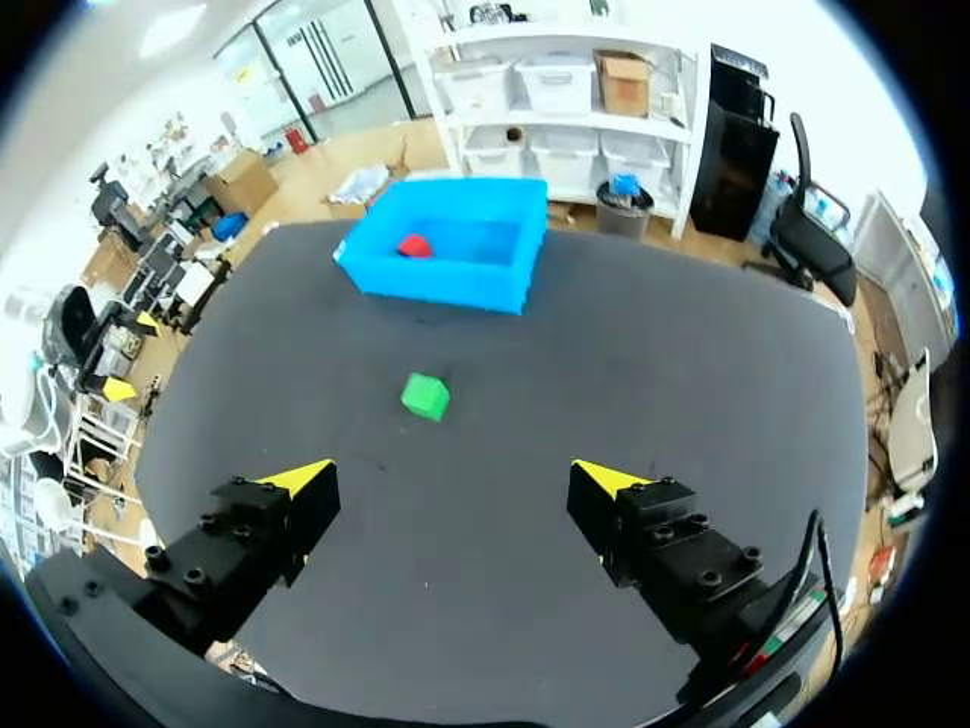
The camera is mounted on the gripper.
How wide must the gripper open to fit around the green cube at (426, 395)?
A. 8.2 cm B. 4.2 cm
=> B.
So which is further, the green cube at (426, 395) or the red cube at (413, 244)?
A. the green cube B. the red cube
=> B.
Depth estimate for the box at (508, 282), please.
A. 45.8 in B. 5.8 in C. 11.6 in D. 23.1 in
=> C.
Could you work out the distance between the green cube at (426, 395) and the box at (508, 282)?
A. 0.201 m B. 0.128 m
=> B.
